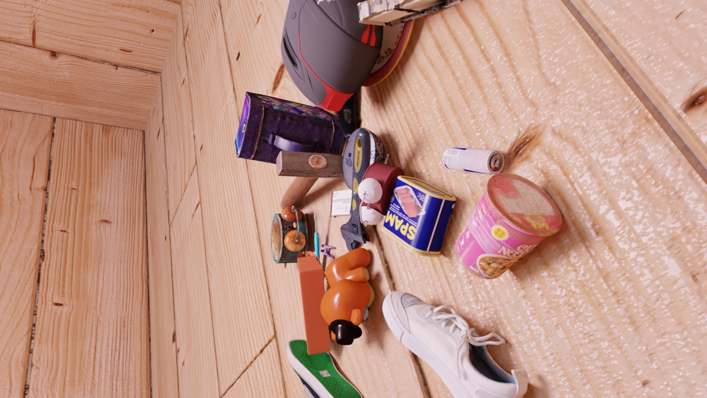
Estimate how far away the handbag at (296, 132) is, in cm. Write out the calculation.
Edges: (239, 123), (343, 144)
Real size ~ 22.5 cm
Apparent size = sqrt((343 - 239)**2 + (144 - 123)**2) = 106 px
Focal length ~ 510 px
Depth = focal length * real size / apparent size = 510 * 22.5 / 106 = 108.3 cm
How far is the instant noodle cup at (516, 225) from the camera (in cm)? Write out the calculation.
Edges: (459, 260), (547, 194)
Real size ~ 13.5 cm
Apparent size = sqrt((547 - 459)**2 + (260 - 194)**2) = 110 px
Depth = focal length * real size / apparent size = 510 * 13.5 / 110 = 62.6 cm
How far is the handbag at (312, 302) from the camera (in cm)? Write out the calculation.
Edges: (308, 251), (319, 353)
Real size ~ 20.4 cm
Apparent size = sqrt((319 - 308)**2 + (353 - 251)**2) = 103 px
Depth = focal length * real size / apparent size = 510 * 20.4 / 103 = 101.0 cm
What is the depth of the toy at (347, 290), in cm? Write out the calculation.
Edges: (357, 248), (343, 345)
Real size ~ 17.6 cm
Apparent size = sqrt((357 - 343)**2 + (345 - 248)**2) = 98 px
Depth = focal length * real size / apparent size = 510 * 17.6 / 98 = 91.6 cm
